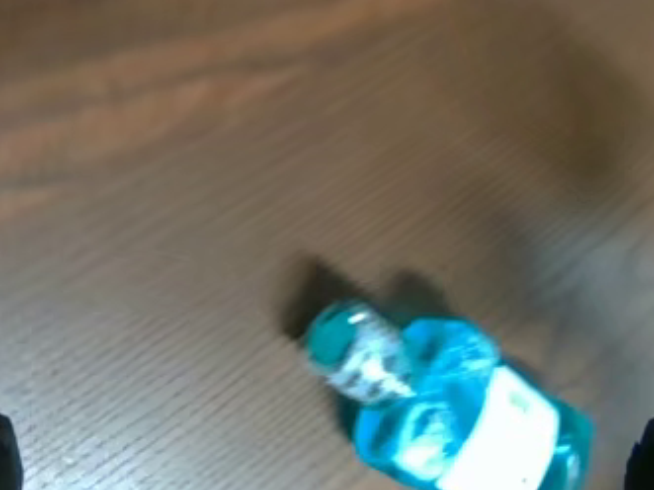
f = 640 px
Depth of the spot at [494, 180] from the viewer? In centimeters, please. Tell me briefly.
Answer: The z-distance from the camera to the spot at [494, 180] is 31.2 centimetres.
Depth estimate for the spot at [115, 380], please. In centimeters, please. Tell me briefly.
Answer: Relative to the camera, the spot at [115, 380] sits at a depth of 21.5 centimetres.
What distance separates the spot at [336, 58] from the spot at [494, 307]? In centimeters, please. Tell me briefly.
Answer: Straight-line distance, the spot at [336, 58] to the spot at [494, 307]: 15.1 centimetres.
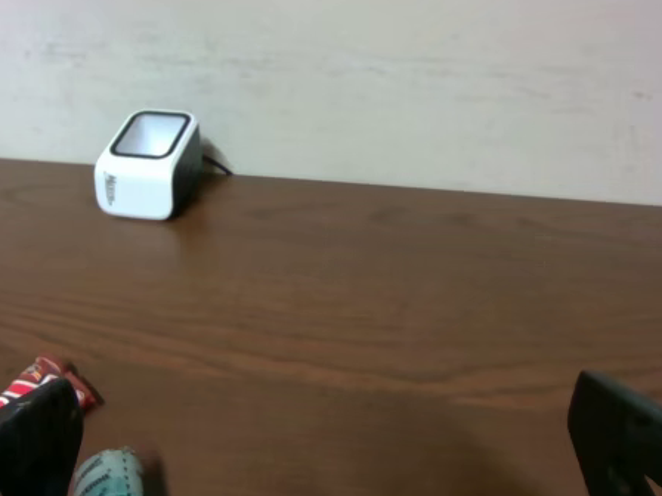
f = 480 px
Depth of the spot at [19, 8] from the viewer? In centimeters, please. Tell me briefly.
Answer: The z-distance from the camera to the spot at [19, 8] is 54.2 centimetres.
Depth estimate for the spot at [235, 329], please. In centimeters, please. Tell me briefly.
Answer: Relative to the camera, the spot at [235, 329] sits at a depth of 35.9 centimetres.
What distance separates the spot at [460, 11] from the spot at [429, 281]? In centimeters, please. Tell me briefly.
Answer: Straight-line distance, the spot at [460, 11] to the spot at [429, 281]: 28.9 centimetres.
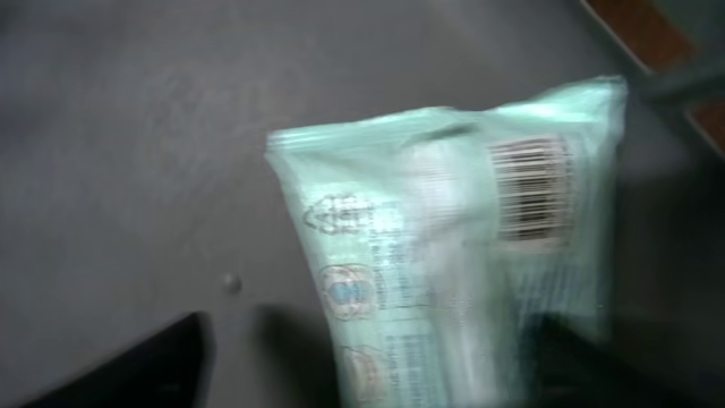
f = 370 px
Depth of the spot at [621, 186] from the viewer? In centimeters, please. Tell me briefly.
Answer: The z-distance from the camera to the spot at [621, 186] is 9.9 centimetres.
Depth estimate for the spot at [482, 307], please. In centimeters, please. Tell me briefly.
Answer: Relative to the camera, the spot at [482, 307] sits at a depth of 8.5 centimetres.
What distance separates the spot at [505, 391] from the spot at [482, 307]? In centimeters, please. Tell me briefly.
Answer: Straight-line distance, the spot at [505, 391] to the spot at [482, 307]: 2.2 centimetres.
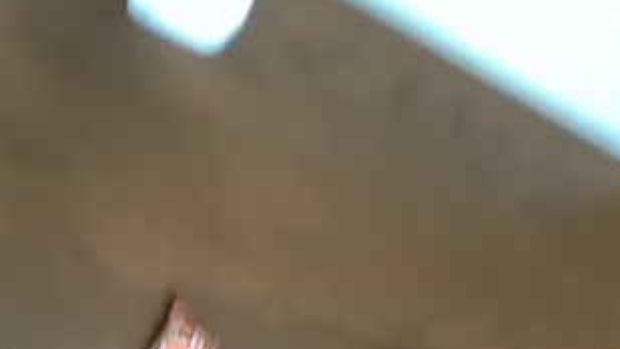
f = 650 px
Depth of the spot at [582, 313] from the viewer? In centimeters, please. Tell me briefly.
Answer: The z-distance from the camera to the spot at [582, 313] is 77.8 centimetres.
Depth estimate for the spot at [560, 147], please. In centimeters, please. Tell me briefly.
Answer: Relative to the camera, the spot at [560, 147] sits at a depth of 85.0 centimetres.
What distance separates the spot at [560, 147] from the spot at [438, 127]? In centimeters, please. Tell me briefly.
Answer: Straight-line distance, the spot at [560, 147] to the spot at [438, 127]: 23.1 centimetres.
